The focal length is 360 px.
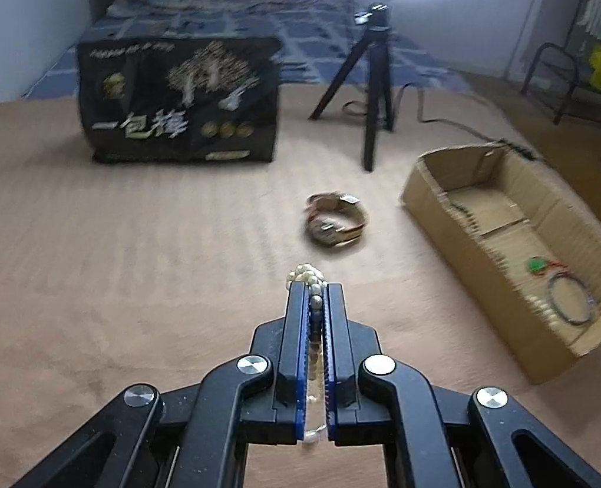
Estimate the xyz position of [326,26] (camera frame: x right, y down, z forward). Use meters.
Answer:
(0.073, -0.625, 0.913)

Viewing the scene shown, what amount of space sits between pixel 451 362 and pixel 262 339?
23.2 cm

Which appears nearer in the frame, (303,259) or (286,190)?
(303,259)

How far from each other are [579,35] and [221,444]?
2.608 m

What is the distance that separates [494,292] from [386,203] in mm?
163

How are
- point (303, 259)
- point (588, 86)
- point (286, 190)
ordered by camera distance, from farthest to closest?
1. point (588, 86)
2. point (286, 190)
3. point (303, 259)

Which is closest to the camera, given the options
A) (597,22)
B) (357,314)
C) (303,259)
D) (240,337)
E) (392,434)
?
(392,434)

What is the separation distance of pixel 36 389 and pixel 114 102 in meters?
0.298

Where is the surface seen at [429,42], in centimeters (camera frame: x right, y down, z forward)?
(67.7, -104.6, 160.3)

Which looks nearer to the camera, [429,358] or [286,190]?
[429,358]

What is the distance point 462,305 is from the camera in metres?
0.311

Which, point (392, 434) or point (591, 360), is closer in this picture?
point (392, 434)

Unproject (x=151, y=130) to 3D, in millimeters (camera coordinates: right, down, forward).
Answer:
(-167, -122, 366)

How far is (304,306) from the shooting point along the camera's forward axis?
10.9 centimetres

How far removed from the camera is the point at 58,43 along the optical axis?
0.642m

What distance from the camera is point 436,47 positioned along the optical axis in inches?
64.29

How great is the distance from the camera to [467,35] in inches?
62.55

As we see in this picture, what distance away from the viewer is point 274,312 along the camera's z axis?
289mm

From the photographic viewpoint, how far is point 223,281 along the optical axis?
30.3 centimetres

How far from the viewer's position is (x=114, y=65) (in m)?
0.315

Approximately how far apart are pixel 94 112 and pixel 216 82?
5.67 inches

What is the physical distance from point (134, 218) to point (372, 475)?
30.6cm

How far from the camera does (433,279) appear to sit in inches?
12.97
